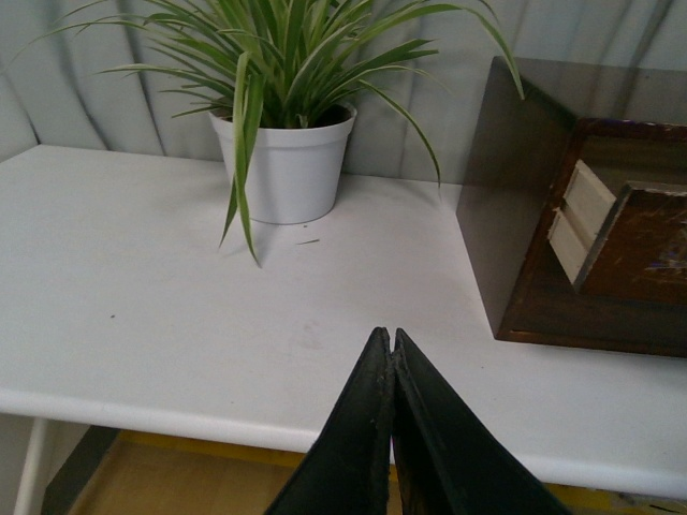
Question: What distance separates the potted plant seen at (x=284, y=117) from the camera in centimetres?
Answer: 50.9

Question: Tell me whether the surface at (x=517, y=26) is closer to the camera than the surface at (x=623, y=449).
Answer: Nope

Question: How far back from the lens is the surface at (x=286, y=437) in centimetres?
Answer: 31.7

